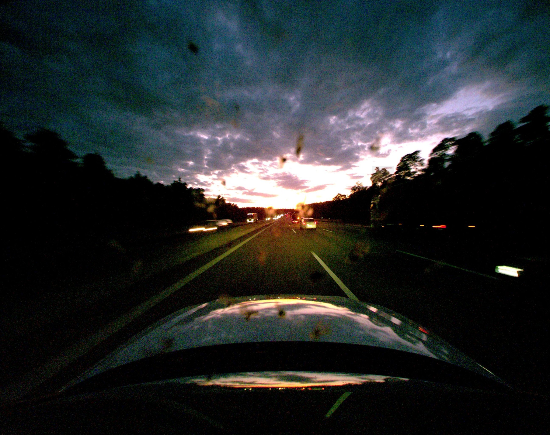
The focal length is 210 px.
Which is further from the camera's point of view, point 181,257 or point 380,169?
point 380,169

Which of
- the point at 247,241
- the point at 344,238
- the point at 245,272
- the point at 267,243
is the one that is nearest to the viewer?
the point at 245,272

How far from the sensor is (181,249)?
7373 mm

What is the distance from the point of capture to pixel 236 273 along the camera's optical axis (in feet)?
18.5

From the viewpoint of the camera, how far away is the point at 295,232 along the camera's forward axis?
20888mm

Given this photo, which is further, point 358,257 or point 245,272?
point 358,257

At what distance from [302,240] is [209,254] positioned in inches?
262

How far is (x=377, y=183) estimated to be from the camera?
76.9m

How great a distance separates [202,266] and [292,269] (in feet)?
9.44

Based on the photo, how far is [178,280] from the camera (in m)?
5.07

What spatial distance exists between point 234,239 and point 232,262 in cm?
760

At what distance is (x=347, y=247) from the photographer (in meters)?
10.2

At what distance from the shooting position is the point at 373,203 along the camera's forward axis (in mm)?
20779

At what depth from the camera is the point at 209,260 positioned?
24.6 feet

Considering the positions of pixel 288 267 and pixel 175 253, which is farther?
pixel 175 253

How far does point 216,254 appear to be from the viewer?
28.4 feet

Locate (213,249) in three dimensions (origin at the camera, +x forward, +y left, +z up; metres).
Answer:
(9.93, 3.17, -1.60)

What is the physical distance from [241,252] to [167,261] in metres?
3.12

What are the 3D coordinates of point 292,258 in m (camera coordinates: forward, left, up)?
(7.58, -0.52, -1.53)

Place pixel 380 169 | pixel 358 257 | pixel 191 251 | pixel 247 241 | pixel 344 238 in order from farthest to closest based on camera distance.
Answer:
pixel 380 169
pixel 344 238
pixel 247 241
pixel 191 251
pixel 358 257

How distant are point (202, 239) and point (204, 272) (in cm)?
389

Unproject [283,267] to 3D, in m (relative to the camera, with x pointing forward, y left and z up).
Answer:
(6.27, -0.13, -1.54)

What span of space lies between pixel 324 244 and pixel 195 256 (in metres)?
6.68
